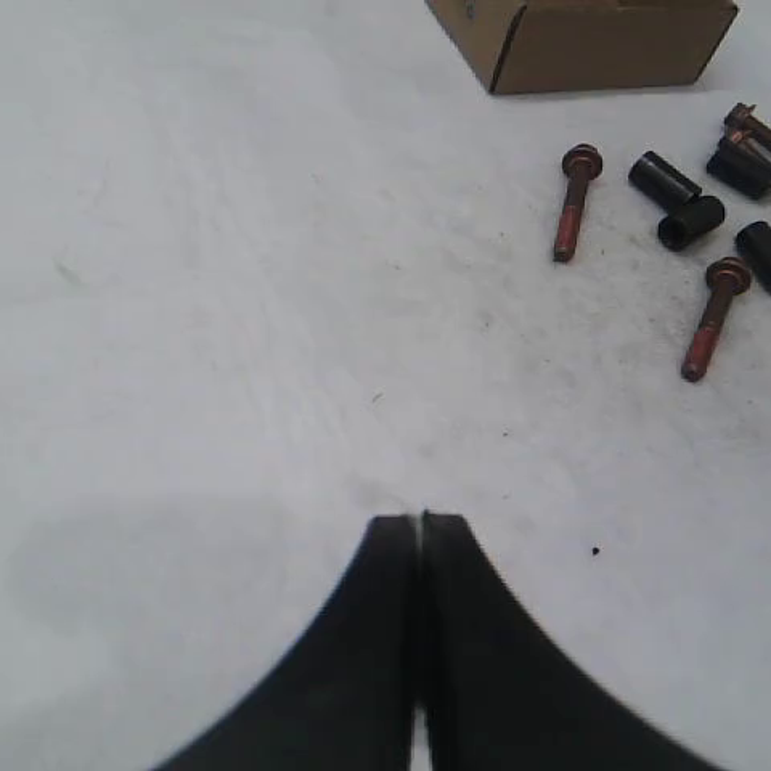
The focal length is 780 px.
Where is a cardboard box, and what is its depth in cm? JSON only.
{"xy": [524, 47], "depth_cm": 41.8}
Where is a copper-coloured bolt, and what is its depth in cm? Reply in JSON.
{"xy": [583, 164], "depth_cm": 40.1}
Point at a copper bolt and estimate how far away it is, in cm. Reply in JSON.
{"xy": [730, 273], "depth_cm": 37.4}
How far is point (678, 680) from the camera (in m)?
0.262
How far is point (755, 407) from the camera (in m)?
0.344
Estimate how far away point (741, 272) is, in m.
0.373
